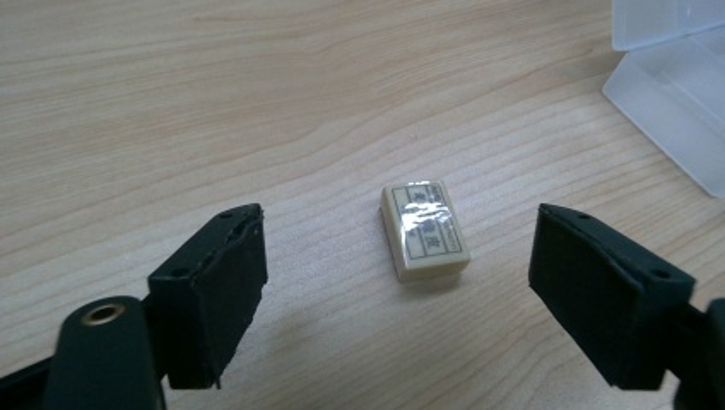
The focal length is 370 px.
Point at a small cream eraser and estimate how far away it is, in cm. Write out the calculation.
Pixel: (426, 241)
Edges: (412, 183), (436, 276)
Size in the image = √((436 - 412)² + (276 - 183)²) = 96 px
True size ≈ 3.3 cm
Distance from the camera = focal length · true size / size in the image = 370 · 3.3 / 96 = 12.7 cm
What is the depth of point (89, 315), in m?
0.062
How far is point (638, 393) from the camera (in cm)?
10.4
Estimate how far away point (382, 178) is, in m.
0.149
